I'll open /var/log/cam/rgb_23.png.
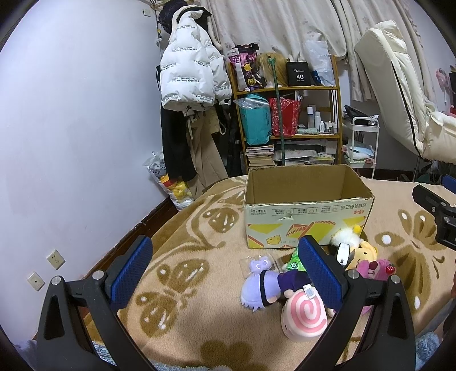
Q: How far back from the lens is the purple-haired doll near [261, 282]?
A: It's 21.8 cm away.
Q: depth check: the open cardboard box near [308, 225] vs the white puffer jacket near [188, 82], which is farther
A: The white puffer jacket sits farther back.
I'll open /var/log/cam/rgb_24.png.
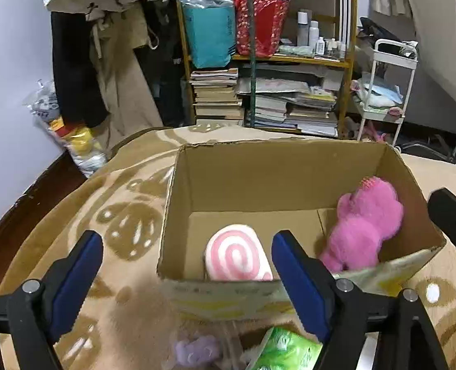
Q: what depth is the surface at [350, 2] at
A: The surface at [350, 2] sits about 68.4 cm away.
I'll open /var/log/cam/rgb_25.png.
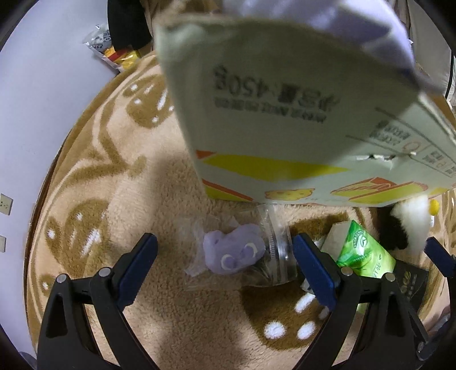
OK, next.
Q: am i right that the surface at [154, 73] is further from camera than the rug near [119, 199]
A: yes
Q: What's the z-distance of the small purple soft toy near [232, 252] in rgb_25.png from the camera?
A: Roughly 10.2 cm from the viewpoint.
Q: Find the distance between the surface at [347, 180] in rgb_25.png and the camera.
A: 6.8 cm from the camera.
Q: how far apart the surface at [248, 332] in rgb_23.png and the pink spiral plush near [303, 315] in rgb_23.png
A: ~8.8 cm
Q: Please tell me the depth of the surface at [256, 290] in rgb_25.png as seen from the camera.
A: Around 10.6 cm.
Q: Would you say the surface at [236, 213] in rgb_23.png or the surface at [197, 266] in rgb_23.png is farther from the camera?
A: The more distant is the surface at [236, 213] in rgb_23.png.
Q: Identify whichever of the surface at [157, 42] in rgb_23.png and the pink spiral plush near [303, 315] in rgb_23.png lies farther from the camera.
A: The surface at [157, 42] in rgb_23.png lies farther out.
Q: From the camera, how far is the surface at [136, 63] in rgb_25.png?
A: Estimated at 24.1 cm.
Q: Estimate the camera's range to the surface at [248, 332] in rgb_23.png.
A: It's about 19.1 cm away.
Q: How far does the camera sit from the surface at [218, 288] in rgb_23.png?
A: Depth: 27.3 cm.
